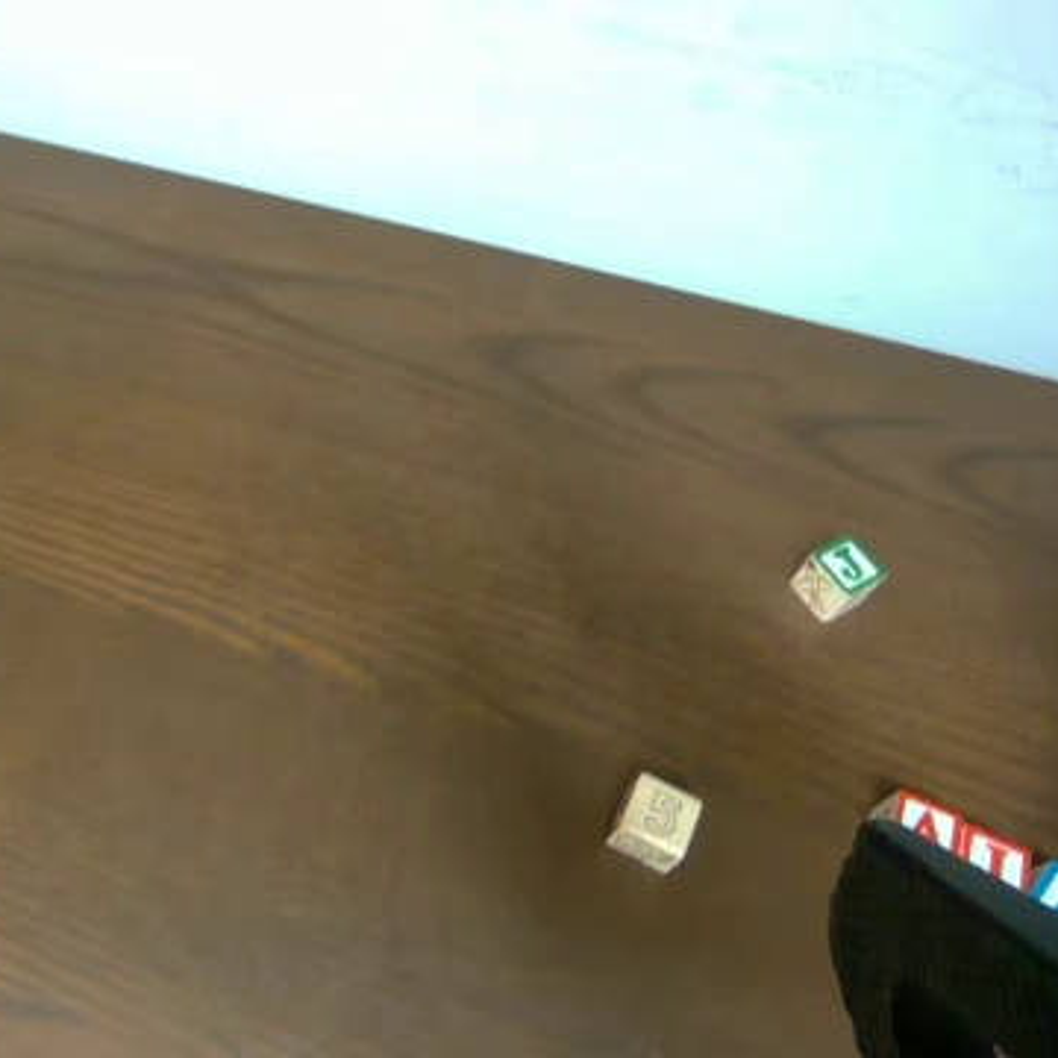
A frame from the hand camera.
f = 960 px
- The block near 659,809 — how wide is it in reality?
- 0.033 m
